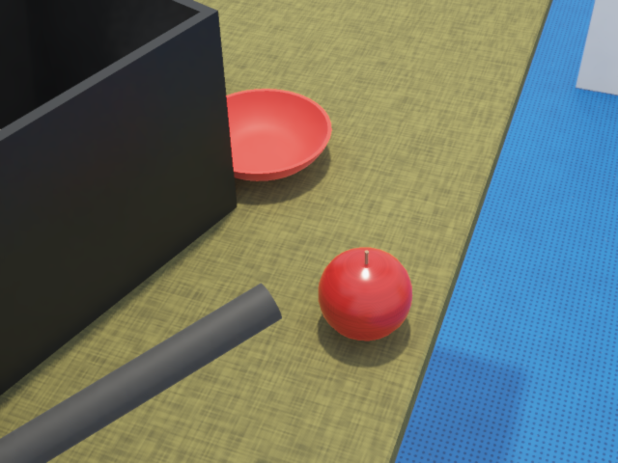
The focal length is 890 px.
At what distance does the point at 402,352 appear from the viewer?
1.907 ft

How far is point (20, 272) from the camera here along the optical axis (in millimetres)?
529

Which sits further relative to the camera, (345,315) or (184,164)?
(184,164)

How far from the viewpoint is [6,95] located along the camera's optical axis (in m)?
0.708

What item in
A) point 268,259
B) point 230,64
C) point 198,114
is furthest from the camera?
point 230,64

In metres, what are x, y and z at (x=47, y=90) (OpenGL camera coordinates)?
(-0.218, 0.118, -0.740)

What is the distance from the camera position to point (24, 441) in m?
0.420

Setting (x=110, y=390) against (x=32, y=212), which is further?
(x=32, y=212)

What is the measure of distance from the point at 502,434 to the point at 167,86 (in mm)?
1059

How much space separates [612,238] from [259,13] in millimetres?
1117

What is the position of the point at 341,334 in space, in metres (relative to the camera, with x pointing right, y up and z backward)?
(0.021, -0.067, -0.578)

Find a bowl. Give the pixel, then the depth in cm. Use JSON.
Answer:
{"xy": [274, 133], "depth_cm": 75.0}

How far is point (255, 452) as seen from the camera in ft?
1.731

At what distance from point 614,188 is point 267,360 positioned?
1483 mm

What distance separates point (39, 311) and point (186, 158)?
0.143 meters

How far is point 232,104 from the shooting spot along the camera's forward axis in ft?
2.462

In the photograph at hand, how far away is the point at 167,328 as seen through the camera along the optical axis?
0.600 metres

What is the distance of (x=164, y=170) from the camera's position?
59.7cm
